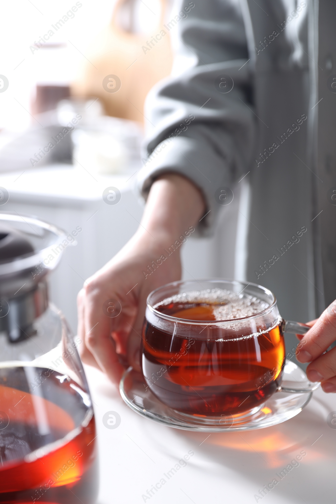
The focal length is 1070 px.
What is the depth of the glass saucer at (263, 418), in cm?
69.3
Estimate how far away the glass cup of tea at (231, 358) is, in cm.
66.9
